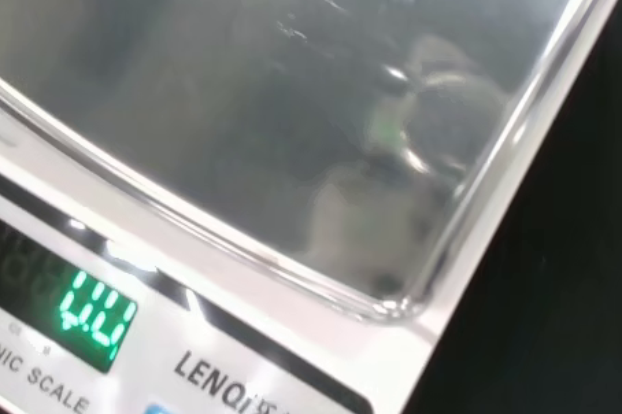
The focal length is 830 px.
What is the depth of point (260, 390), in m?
0.241
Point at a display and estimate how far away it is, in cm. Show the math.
Position in the image: (63, 302)
Edges: (3, 309), (43, 247)
Size in the image = √((43 − 3)² + (309 − 247)²) = 74 px
Real size ≈ 2.4 cm
Distance = focal length × real size / size in the image = 830 × 2.4 / 74 = 26.9 cm
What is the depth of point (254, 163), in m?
0.242
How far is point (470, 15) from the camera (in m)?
0.260
